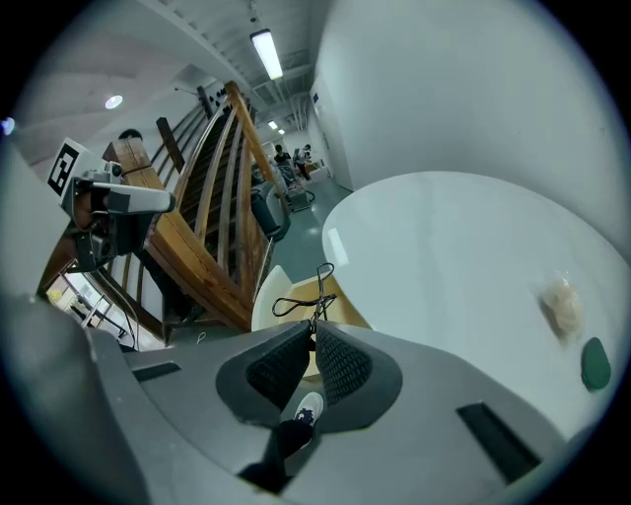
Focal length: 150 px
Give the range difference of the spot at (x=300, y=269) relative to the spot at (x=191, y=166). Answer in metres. 0.77
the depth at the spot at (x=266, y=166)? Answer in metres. 2.06
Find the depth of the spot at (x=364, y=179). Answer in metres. 1.68
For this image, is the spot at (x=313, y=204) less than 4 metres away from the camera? Yes.
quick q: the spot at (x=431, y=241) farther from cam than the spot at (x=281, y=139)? No.
